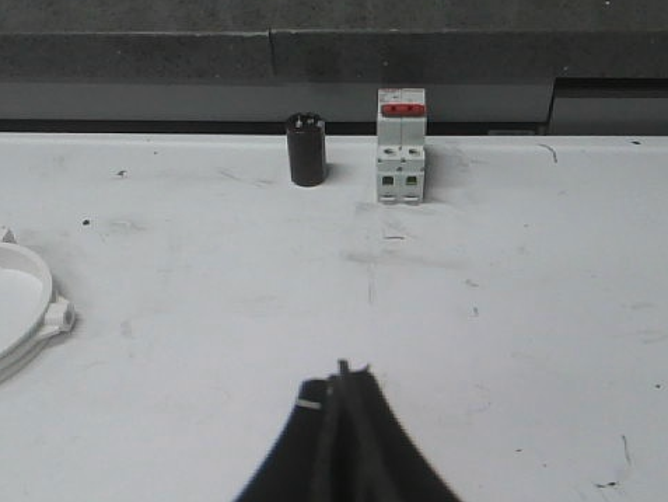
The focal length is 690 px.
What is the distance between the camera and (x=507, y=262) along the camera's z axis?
47.4 cm

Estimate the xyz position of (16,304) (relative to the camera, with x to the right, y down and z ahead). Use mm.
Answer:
(-212, 36, 462)

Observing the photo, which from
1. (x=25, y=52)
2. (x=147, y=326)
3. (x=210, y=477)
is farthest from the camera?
(x=25, y=52)

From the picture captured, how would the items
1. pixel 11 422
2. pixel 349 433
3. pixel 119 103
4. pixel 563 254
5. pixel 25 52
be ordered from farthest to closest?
1. pixel 119 103
2. pixel 25 52
3. pixel 563 254
4. pixel 11 422
5. pixel 349 433

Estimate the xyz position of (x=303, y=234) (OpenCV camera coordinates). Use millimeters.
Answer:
(-23, -12, 505)

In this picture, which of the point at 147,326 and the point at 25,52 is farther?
the point at 25,52

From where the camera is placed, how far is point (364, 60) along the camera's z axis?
1.789ft

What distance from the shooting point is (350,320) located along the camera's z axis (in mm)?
441

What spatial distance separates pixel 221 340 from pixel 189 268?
0.240 feet

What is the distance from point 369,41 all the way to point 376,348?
24.8 centimetres

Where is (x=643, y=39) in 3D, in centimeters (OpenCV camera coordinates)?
(22.8, -15.6, 51.3)

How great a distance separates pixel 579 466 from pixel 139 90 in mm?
447

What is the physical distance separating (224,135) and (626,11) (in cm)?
33.9

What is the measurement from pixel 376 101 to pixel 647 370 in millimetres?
304

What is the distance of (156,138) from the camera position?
0.60m

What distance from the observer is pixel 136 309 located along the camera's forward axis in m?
0.46

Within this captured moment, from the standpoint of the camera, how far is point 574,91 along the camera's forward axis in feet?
1.85

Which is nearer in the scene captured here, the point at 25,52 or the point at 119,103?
the point at 25,52

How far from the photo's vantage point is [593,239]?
48.8cm

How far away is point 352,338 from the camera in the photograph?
430mm

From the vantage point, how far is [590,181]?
21.14 inches

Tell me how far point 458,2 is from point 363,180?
0.17m

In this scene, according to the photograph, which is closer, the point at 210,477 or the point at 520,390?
the point at 210,477
